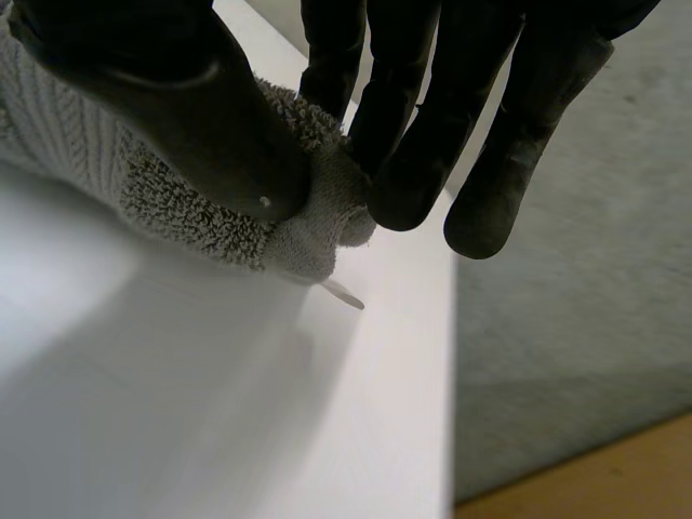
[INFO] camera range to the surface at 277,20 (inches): 23
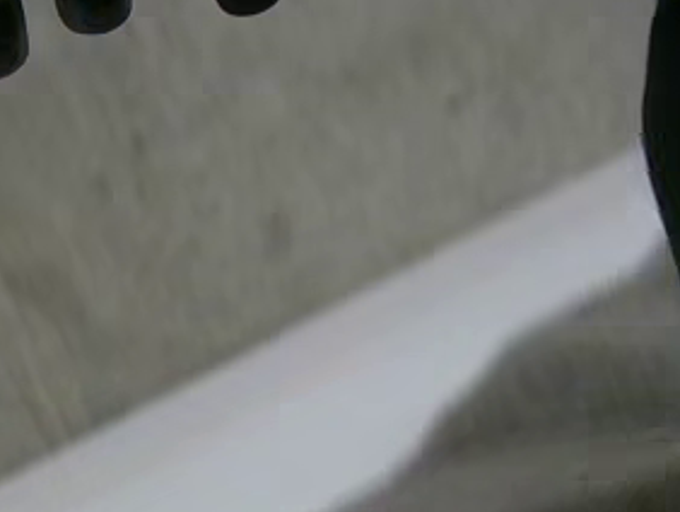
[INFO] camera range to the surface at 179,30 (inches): 27
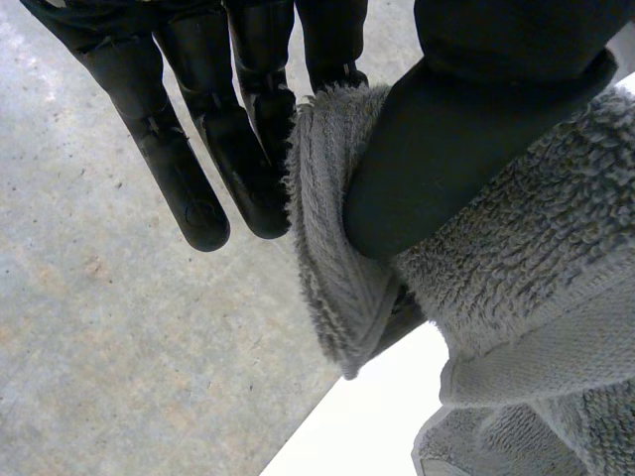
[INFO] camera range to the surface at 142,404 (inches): 23
